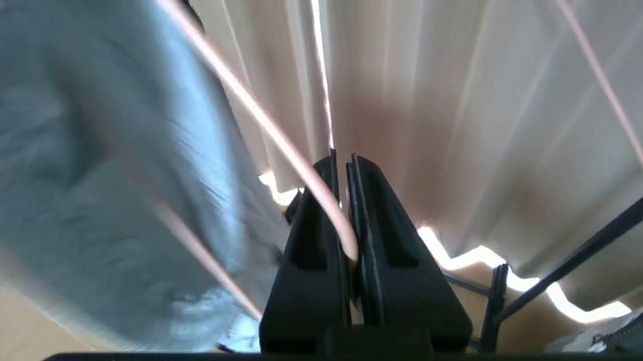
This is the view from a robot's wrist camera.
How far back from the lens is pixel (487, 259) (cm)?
104 cm.
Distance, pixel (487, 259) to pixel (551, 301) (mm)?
200 mm.
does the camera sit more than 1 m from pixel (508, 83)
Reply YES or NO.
NO.
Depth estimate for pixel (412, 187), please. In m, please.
0.94 m.
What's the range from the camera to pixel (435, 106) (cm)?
67 cm.
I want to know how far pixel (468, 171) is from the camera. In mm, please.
810 mm.
